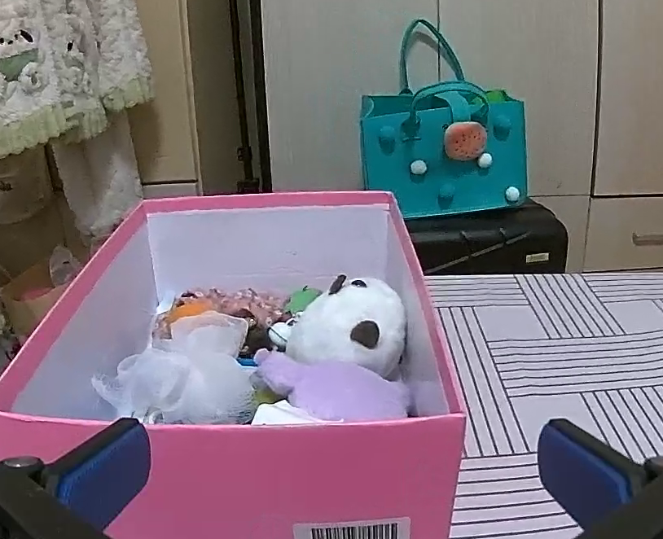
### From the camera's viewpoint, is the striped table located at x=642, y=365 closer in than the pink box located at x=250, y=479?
Nope

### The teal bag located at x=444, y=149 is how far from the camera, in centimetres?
~103.2 centimetres

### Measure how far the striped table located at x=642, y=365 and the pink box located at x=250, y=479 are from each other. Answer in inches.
~13.5 inches

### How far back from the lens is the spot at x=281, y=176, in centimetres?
~122.1 centimetres

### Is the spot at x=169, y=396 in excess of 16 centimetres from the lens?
Yep

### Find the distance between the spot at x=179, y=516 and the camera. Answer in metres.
~0.236 metres

